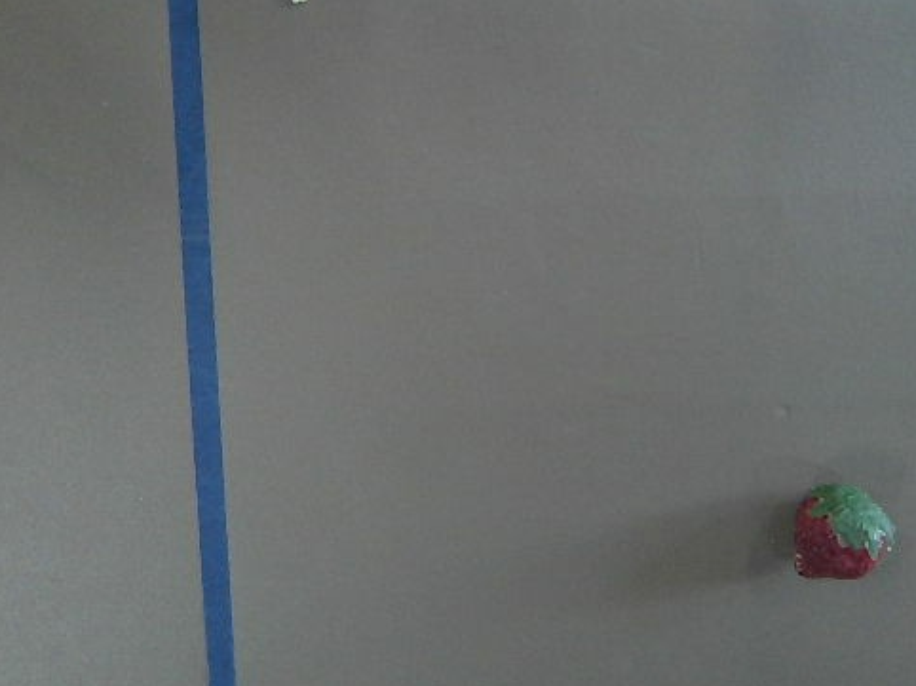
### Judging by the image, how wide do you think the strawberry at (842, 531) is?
3.3 cm

